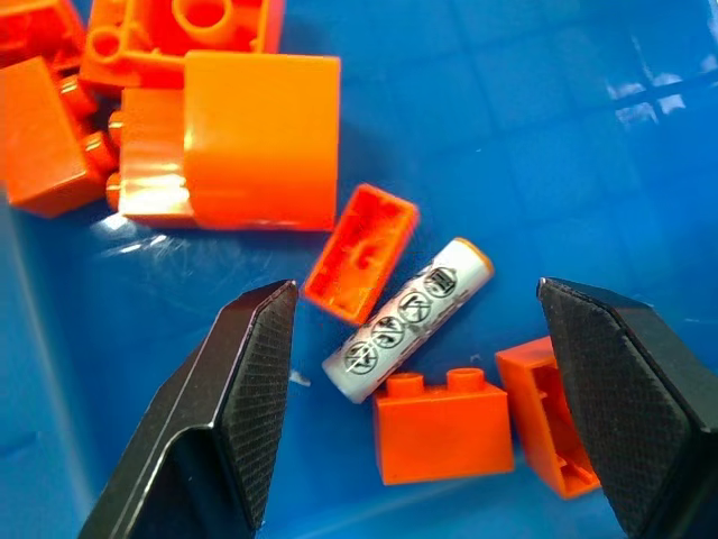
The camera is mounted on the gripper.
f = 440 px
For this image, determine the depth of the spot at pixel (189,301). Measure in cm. 12 centimetres
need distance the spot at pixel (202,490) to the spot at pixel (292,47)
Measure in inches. 4 inches
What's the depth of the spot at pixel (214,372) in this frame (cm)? 7 centimetres
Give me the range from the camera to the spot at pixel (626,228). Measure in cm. 13 centimetres
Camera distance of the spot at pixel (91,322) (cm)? 11 centimetres
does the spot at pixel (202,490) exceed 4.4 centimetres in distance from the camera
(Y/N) Y
